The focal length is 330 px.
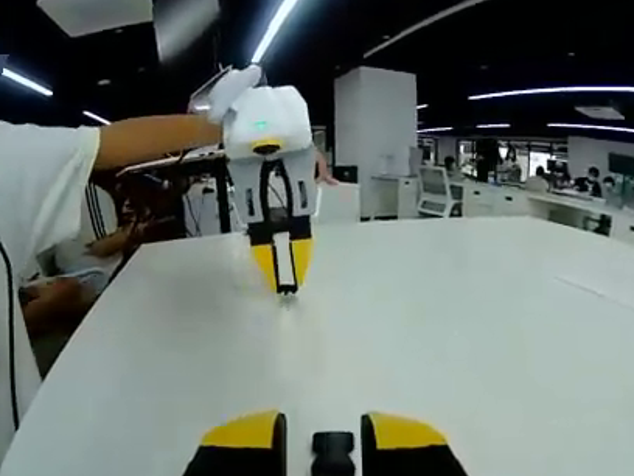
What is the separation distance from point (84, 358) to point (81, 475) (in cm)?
13.0

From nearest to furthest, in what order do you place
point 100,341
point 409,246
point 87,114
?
1. point 100,341
2. point 409,246
3. point 87,114

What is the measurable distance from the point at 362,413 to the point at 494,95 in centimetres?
602.9

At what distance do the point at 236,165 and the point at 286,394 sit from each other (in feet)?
0.75

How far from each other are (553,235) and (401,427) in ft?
2.56

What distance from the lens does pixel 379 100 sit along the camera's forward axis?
5.11 metres

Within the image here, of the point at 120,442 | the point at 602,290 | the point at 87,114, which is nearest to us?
the point at 120,442

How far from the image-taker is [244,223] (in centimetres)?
32.7

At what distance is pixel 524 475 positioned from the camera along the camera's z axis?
3.88 inches

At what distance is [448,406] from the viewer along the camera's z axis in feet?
0.52

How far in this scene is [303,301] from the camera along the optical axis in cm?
32.0

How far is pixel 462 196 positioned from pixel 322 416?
11.364 ft

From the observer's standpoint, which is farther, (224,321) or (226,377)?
(224,321)

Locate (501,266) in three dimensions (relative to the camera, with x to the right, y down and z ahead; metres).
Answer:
(0.260, 0.035, 0.411)

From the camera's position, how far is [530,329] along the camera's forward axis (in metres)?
0.23

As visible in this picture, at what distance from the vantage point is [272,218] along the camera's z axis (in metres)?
0.33

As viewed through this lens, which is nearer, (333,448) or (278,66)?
(333,448)

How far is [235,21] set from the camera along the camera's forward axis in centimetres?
332.9

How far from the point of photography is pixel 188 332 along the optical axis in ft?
0.85

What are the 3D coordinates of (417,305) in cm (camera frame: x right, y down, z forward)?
(9.6, 6.4, 29.9)

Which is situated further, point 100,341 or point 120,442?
point 100,341

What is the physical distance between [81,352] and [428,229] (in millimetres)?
658

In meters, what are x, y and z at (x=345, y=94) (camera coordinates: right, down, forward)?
(0.486, -2.548, 5.379)
